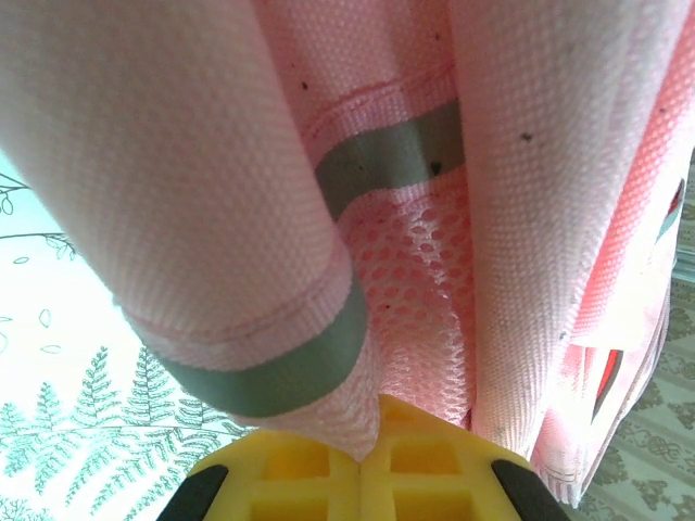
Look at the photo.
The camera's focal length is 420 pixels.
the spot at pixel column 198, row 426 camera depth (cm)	20.0
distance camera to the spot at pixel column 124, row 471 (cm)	18.1
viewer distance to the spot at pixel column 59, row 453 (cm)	16.2
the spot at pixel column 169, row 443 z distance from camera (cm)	19.2
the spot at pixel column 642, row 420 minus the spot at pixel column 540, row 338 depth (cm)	64.5
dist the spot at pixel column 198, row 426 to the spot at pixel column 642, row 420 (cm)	79.0
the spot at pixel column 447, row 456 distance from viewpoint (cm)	6.8
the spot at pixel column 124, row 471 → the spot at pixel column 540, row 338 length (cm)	18.9
